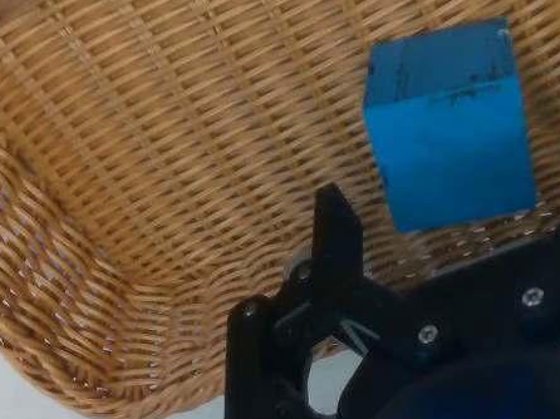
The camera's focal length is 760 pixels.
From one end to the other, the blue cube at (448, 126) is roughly 7 centimeters.
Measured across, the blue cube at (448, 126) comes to 5 centimeters.
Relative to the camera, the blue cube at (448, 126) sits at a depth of 24 centimeters.
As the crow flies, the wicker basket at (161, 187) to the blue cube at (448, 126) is 14 centimeters.
